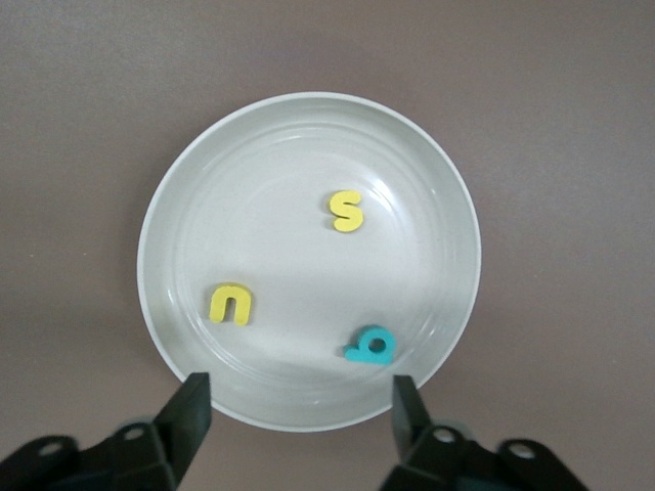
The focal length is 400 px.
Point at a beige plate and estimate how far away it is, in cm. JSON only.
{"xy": [297, 154], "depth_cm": 22.8}
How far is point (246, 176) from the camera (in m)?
0.225
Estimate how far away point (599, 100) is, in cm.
26.9
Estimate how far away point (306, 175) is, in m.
0.233
